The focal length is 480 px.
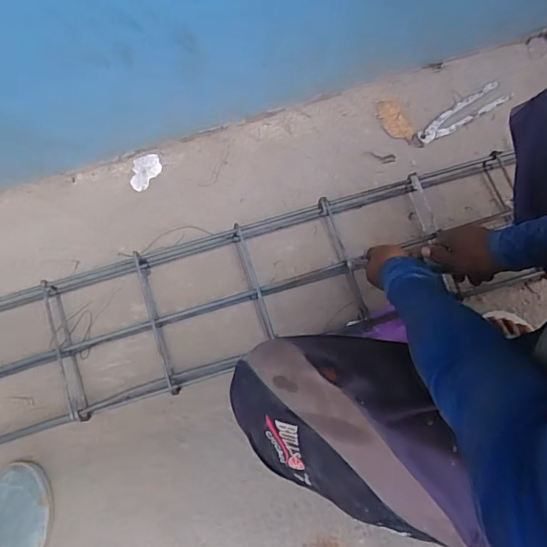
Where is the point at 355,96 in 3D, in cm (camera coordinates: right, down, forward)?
(16.7, -35.8, 97.5)

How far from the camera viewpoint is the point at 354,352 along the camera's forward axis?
50.7cm

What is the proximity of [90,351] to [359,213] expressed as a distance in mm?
549

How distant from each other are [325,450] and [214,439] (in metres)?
0.38

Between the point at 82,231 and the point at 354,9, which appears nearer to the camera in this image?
the point at 354,9

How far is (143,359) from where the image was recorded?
84.5 cm

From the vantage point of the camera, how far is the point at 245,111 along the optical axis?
3.100 ft

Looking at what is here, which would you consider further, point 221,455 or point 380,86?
point 380,86

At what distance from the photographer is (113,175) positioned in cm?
93.8

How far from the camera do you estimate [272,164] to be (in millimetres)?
948

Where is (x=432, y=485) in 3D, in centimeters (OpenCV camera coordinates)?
(14.7, 19.6, 44.4)

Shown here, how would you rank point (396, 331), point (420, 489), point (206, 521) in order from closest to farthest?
point (420, 489)
point (206, 521)
point (396, 331)

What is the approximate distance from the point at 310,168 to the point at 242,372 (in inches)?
21.40

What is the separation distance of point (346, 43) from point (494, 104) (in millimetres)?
329

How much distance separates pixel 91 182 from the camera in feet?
3.06

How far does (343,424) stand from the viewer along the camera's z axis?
1.499 ft

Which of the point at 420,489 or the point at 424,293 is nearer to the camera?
the point at 420,489

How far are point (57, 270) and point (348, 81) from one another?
0.67m

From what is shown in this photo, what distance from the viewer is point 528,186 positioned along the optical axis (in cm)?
60.3

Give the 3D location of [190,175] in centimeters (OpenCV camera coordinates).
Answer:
(-16.2, -19.0, 93.7)

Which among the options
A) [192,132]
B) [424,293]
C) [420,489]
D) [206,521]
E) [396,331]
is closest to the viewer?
[420,489]

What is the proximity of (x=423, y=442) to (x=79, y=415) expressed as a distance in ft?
1.82

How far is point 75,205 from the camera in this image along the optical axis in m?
0.92
